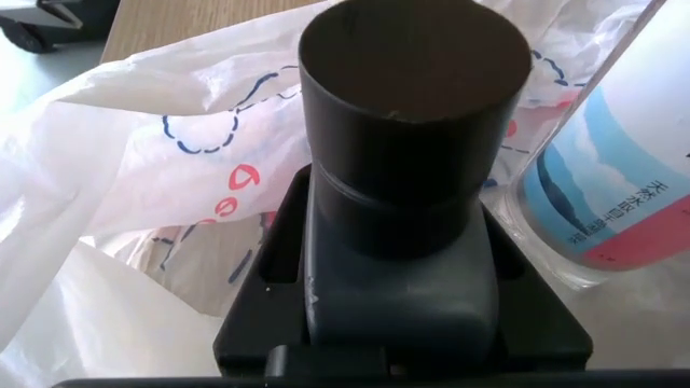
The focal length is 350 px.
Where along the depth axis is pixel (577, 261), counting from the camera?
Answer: 5.3 inches
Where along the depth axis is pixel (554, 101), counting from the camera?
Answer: 7.8 inches
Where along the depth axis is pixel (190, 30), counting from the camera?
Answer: 10.1 inches
